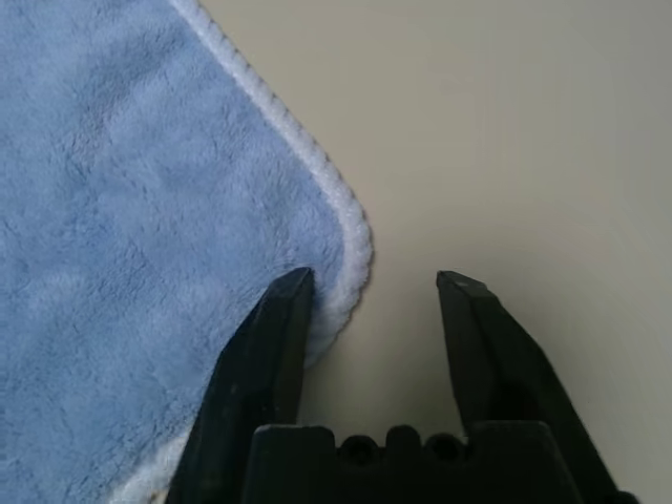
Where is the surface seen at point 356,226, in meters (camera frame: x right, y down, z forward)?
(0.009, -0.009, 0.140)

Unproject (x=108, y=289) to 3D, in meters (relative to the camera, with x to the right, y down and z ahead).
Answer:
(-0.073, 0.012, 0.135)

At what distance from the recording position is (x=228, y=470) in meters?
0.07

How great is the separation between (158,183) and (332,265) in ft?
0.22

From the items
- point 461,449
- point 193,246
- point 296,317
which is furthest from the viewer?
point 193,246

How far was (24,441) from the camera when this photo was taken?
4.87 inches

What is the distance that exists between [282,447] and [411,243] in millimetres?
90

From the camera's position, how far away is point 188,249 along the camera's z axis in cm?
13.9

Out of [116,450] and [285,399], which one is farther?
[116,450]

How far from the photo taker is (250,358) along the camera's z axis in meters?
0.08

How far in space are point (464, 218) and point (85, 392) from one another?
13.4 centimetres

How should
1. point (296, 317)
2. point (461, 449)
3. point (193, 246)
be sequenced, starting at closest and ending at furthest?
point (461, 449)
point (296, 317)
point (193, 246)

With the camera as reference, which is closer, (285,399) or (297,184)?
(285,399)

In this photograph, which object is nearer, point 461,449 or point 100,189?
point 461,449

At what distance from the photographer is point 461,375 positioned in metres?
0.10

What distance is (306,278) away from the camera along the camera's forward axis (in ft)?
0.39

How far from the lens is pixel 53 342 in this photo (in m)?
0.13

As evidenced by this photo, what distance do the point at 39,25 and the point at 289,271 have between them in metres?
0.14

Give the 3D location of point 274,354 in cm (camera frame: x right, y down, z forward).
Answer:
(-1.1, 2.1, 8.4)

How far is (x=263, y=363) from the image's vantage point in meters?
0.08

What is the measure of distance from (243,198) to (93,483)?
98 millimetres

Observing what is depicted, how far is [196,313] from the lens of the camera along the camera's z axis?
0.439ft

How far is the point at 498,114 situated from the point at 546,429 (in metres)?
0.12
